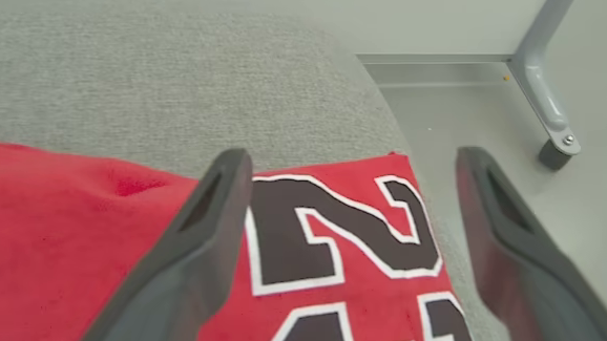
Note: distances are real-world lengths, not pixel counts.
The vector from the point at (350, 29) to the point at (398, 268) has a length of twenty-four inches.
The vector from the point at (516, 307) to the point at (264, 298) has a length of four inches.
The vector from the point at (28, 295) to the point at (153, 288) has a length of four inches.
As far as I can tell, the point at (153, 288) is three inches from the camera.
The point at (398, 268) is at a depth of seven inches.
